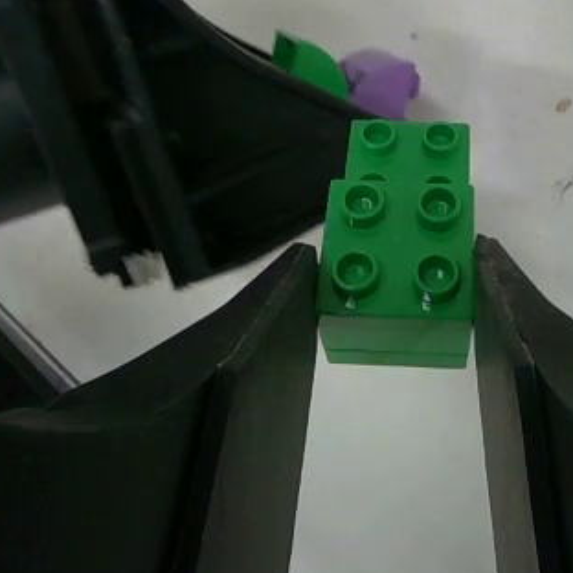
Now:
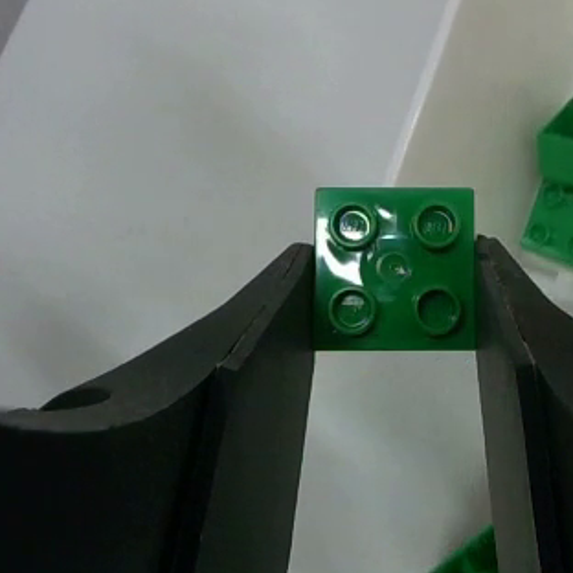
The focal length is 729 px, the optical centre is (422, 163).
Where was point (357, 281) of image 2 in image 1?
moved
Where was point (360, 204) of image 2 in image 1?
moved
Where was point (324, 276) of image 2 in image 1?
moved
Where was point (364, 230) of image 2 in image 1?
moved
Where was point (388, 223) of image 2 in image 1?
moved
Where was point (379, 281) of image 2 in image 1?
moved
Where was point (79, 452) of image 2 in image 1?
on the gripper
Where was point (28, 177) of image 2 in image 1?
out of view
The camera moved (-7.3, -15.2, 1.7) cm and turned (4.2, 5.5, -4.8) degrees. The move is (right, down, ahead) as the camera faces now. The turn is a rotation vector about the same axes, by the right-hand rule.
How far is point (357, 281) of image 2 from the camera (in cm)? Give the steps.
Same point in image 1: it moved, so can't triangulate
Depth ≈ 13.8 cm
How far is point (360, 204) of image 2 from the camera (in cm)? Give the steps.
Same point in image 1: it moved, so can't triangulate
Depth ≈ 13.9 cm
